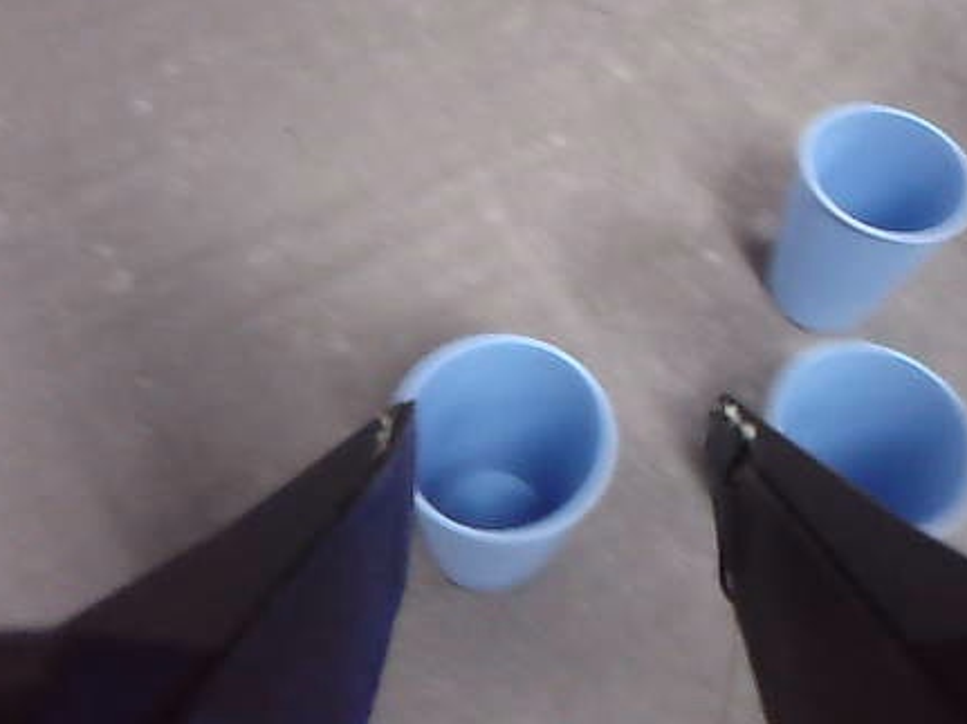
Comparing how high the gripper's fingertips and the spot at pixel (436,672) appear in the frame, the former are higher.
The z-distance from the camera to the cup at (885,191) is 0.525 m.
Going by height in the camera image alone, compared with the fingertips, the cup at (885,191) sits higher.
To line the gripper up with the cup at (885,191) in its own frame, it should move 0.165 m to the right and 0.095 m down.
